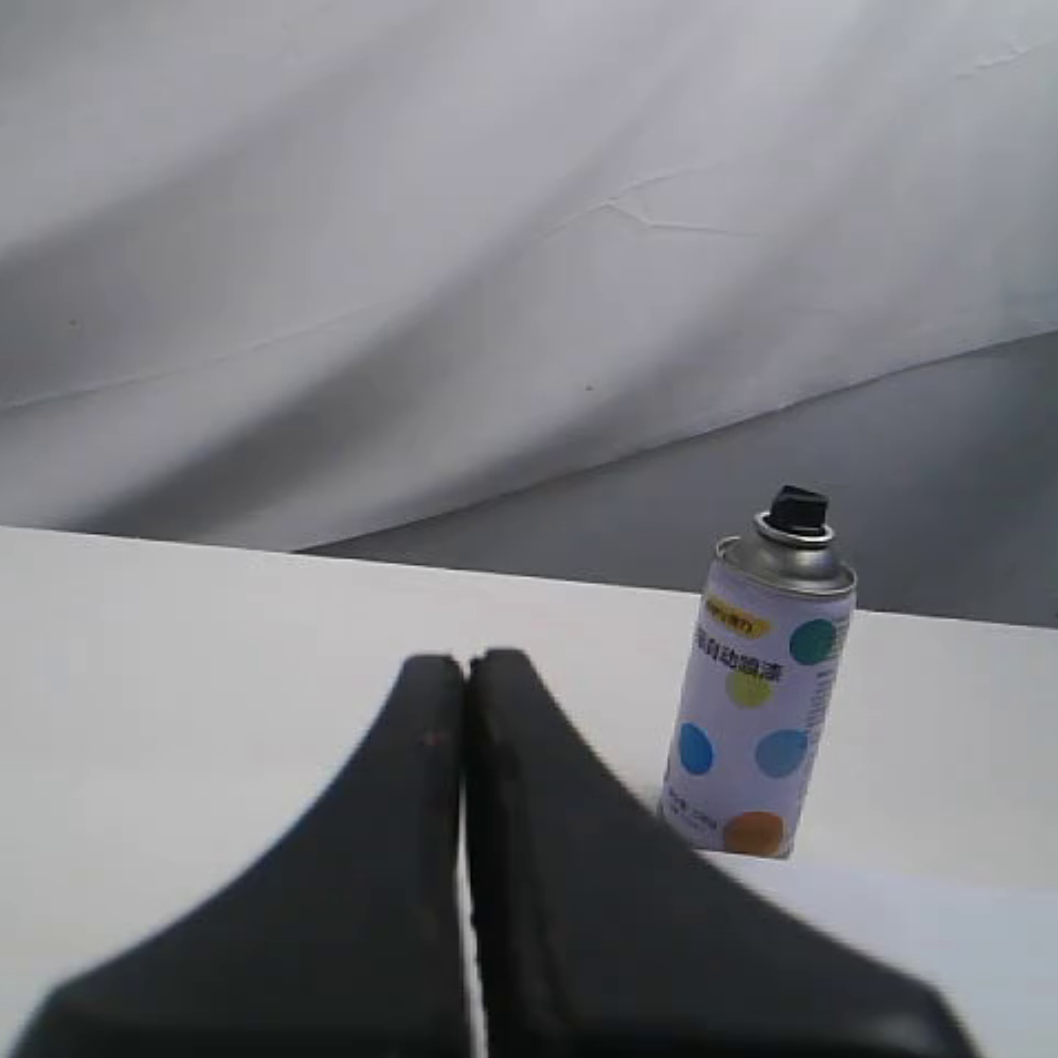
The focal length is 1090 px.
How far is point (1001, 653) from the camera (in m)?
0.710
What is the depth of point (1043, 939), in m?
0.438
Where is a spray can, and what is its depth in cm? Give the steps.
Position in the image: (764, 708)
Opposite edges: (691, 654), (833, 690)
Size in pixels = √((833 − 691)² + (690 − 654)²) = 146 px
True size ≈ 5.8 cm
Depth = focal length × true size / size in pixels = 1090 × 5.8 / 146 = 43.3 cm
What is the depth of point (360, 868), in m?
0.076
